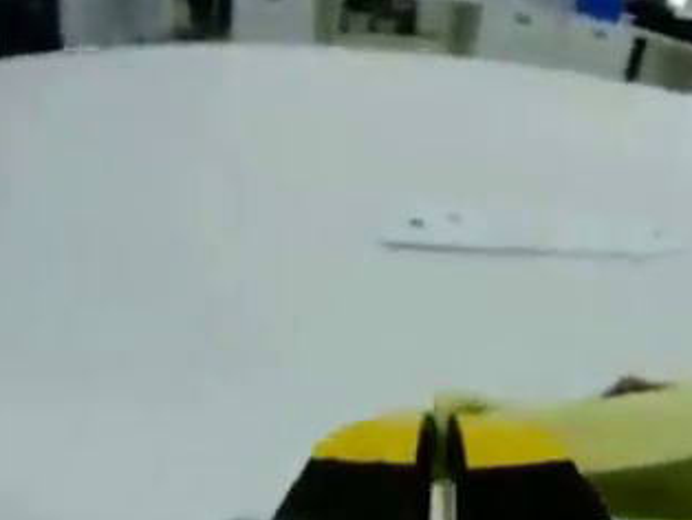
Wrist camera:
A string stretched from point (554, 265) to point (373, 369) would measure 17 cm.
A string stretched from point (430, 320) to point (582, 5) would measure 251 cm.
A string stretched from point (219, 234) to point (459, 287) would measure 18 cm.
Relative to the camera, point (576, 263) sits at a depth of 33 cm.
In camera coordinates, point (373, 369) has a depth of 25 cm.
